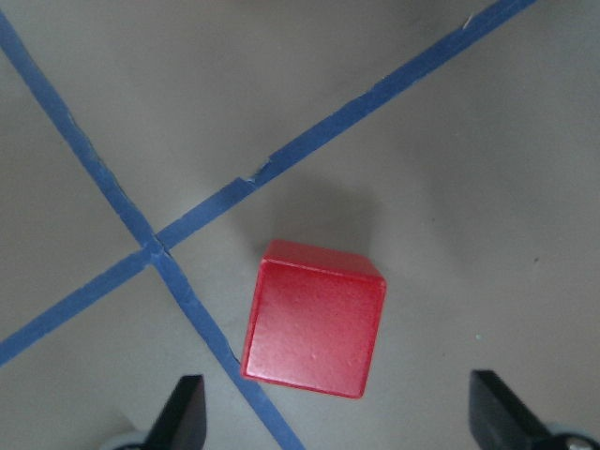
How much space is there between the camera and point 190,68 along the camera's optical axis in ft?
0.662

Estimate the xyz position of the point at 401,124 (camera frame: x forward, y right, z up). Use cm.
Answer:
(20.5, 4.7, 4.7)

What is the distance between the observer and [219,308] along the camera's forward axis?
215 mm

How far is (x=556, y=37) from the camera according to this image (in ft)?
0.656

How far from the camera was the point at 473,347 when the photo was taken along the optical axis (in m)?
0.217

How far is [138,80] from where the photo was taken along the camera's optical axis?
20.2cm

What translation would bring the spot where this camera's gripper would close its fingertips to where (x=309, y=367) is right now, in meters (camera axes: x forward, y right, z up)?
(0.009, -0.009, 0.002)

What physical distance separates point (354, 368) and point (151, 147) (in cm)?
13.5

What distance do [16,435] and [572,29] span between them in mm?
338

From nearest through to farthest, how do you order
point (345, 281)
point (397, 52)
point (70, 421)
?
point (345, 281)
point (397, 52)
point (70, 421)

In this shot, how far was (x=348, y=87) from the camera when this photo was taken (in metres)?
0.203

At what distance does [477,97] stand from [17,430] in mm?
283

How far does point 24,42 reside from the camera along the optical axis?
0.200 m

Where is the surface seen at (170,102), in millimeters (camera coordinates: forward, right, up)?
(204, -62, 57)

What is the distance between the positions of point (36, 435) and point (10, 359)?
0.042 meters

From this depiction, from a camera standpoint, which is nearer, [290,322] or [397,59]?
[290,322]

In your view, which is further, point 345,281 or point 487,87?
point 487,87

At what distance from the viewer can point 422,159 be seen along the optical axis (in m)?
0.207

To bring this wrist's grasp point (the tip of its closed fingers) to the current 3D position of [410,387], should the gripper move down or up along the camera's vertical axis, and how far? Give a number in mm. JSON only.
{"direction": "down", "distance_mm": 24}

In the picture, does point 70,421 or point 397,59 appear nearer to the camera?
point 397,59

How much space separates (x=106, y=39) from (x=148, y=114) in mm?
39

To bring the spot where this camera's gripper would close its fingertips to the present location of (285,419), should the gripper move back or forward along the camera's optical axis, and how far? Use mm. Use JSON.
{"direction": "forward", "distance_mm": 62}

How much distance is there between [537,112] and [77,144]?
0.217 metres

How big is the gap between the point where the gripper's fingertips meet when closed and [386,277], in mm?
69

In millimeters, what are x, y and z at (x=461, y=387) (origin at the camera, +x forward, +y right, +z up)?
(220, 81, -82)

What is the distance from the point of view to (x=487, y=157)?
8.13 inches

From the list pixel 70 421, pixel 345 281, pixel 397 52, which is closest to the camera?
pixel 345 281
